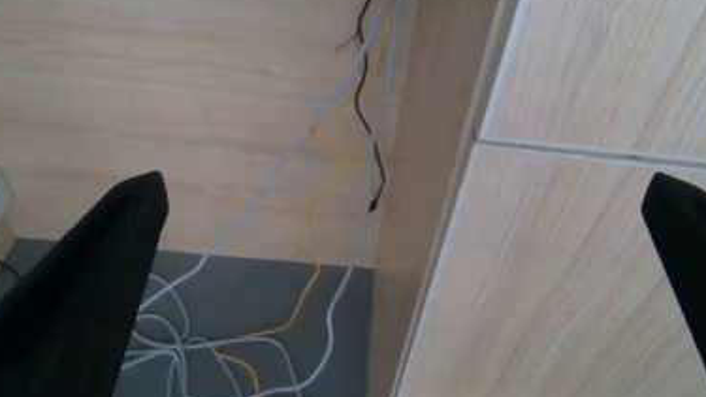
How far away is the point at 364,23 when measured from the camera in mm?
845

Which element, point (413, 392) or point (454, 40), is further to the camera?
point (413, 392)

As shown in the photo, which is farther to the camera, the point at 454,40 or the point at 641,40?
the point at 454,40

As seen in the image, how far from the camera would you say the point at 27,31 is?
887mm

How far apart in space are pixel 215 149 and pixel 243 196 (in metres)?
0.12

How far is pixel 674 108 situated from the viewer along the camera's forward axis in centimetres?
34.1

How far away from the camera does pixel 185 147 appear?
1.04 metres

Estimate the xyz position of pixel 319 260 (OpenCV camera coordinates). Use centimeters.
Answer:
(-6.5, 12.8, 124.9)

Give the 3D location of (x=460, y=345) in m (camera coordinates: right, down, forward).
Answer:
(0.093, 0.128, 0.529)

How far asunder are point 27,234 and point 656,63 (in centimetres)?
122.1

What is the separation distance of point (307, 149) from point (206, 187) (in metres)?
0.21

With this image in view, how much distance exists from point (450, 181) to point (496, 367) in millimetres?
221

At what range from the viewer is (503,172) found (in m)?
0.38

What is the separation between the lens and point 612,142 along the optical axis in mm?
356

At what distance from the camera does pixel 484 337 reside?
518 mm

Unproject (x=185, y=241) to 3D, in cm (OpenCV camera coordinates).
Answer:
(-32.6, 8.8, 122.6)

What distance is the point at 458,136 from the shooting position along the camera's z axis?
0.41m

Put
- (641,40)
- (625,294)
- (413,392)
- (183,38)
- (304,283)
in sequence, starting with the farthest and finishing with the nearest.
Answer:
(304,283) > (183,38) > (413,392) > (625,294) > (641,40)

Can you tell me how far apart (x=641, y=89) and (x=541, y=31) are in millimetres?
66

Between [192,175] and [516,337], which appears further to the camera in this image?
[192,175]

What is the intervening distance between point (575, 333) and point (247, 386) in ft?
2.39

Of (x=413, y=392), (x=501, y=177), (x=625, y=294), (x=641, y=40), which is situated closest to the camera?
(x=641, y=40)

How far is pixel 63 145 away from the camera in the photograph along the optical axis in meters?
1.05
